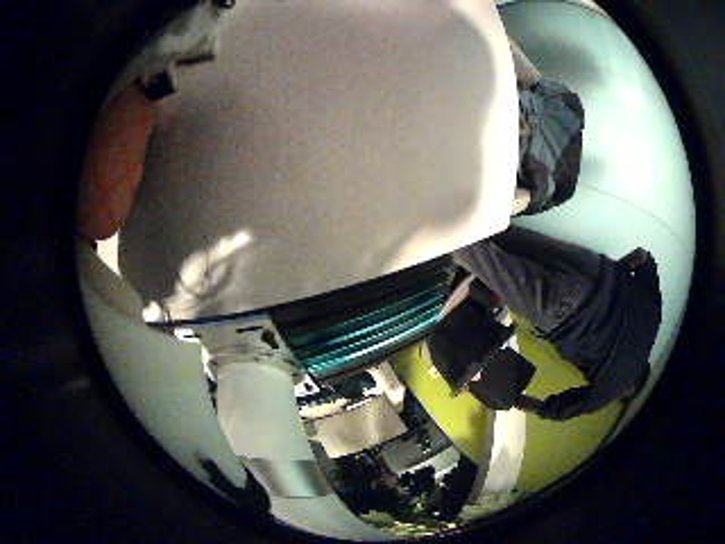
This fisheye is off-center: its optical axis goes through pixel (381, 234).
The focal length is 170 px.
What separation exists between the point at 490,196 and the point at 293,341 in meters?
0.27

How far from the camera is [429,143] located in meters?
0.11

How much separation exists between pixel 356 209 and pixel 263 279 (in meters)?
0.07

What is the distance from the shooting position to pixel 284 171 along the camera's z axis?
0.07 metres

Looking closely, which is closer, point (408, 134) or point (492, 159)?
point (408, 134)

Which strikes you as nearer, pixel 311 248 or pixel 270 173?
pixel 270 173

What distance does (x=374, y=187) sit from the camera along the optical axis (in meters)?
0.10

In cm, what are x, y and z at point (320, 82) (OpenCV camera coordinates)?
(-3.2, -7.6, 6.5)

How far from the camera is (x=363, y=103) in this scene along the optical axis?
0.08 m

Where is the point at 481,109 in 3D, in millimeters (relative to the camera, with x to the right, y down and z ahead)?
(90, -112, 120)

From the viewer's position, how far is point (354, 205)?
97 mm

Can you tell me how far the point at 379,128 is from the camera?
0.09 meters

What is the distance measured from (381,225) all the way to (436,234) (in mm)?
54

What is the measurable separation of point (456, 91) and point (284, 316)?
0.820ft

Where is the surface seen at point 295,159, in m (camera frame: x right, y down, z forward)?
(-0.044, -0.036, 0.074)

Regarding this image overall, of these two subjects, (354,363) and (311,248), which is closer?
(311,248)

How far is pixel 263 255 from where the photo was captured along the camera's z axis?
0.265 ft

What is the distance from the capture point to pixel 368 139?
0.289ft

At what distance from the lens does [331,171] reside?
8.5 centimetres

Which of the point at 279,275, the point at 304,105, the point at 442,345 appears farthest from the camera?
the point at 442,345

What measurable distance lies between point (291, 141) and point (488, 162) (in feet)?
0.55

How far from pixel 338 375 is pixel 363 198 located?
27.5 centimetres

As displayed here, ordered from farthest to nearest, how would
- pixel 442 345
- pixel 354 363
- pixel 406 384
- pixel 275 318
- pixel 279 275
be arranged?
pixel 406 384 → pixel 442 345 → pixel 354 363 → pixel 275 318 → pixel 279 275
